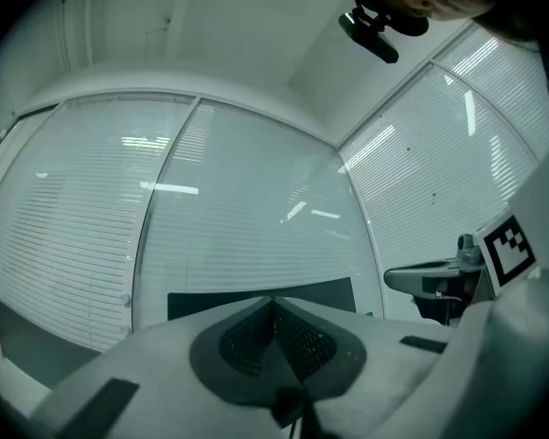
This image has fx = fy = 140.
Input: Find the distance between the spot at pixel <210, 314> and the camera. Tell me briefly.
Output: About 71 mm.
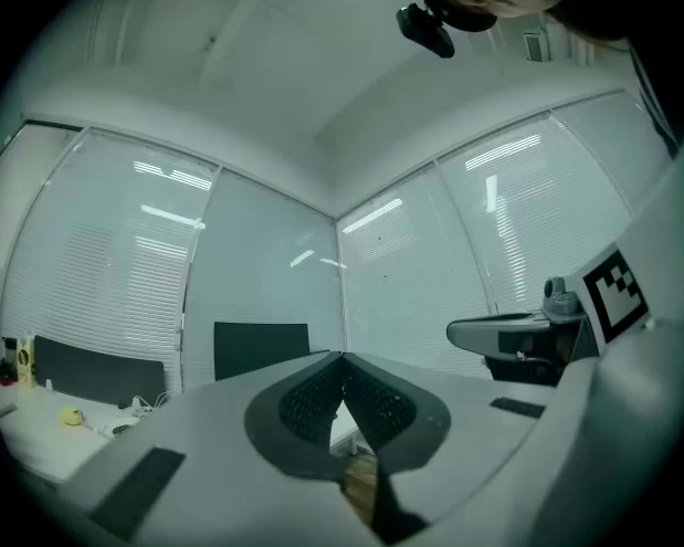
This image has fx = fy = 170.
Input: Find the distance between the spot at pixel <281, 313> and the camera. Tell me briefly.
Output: About 1118 mm.
